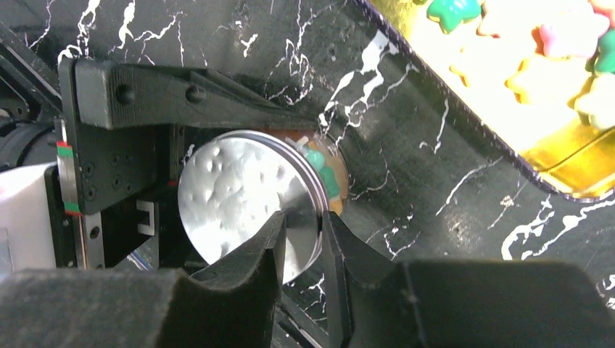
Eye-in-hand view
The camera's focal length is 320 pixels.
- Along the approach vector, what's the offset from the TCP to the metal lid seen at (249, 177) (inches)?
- 0.6 inches
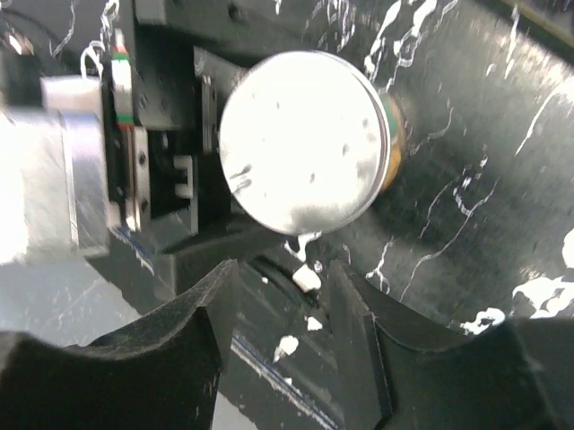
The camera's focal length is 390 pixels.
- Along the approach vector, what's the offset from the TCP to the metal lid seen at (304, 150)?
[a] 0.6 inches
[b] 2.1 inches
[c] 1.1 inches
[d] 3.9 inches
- [b] 2.1 inches
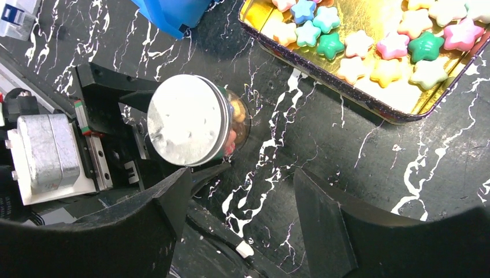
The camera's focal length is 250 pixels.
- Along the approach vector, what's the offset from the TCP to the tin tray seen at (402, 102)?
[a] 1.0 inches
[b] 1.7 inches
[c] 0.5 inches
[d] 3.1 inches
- [d] 3.1 inches
